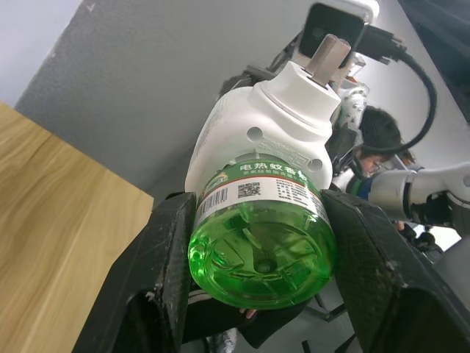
Work out how far the label is from the camera's viewpoint. In millimetres, please. Roughly is fine. Number only.
Answer: 83
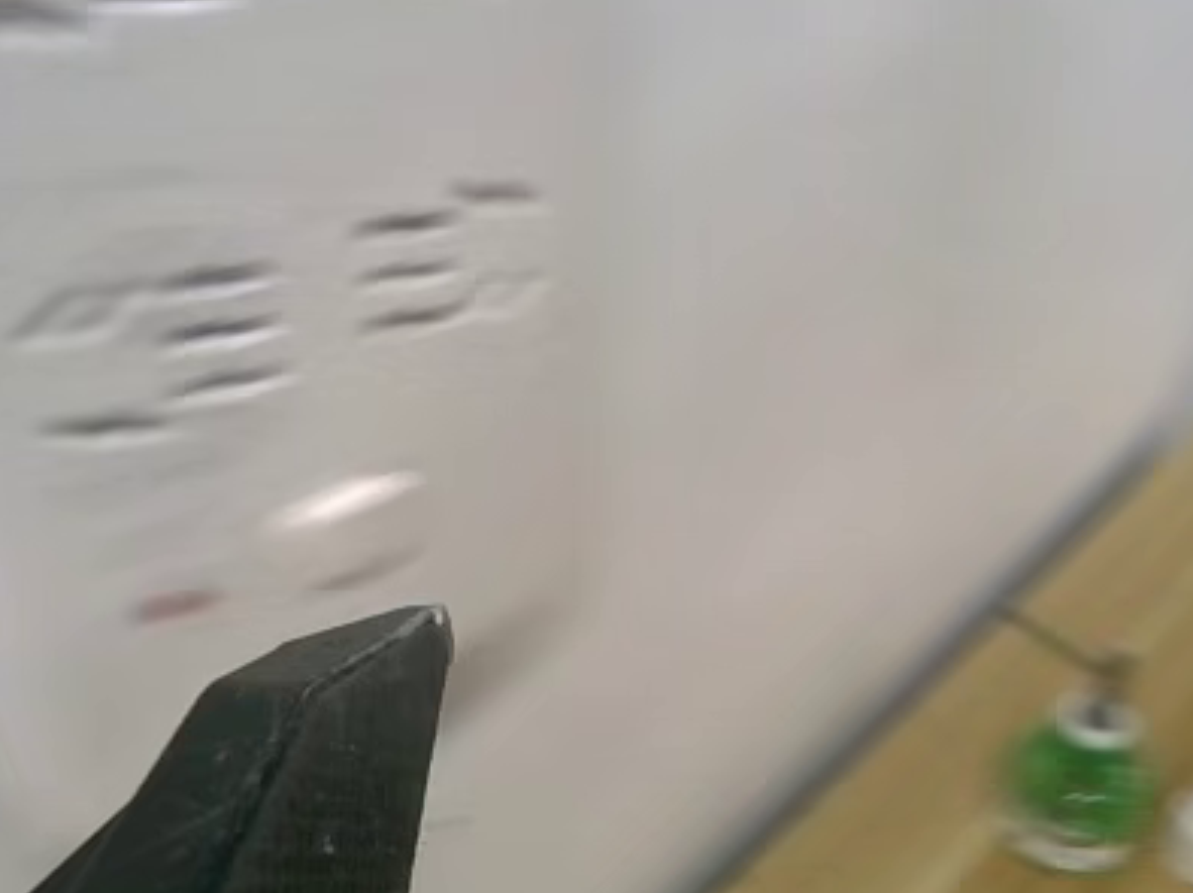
Work out how far the green bottle is from the camera's viewpoint. In millimetres, please. Roughly is fine. Number only.
Answer: 366
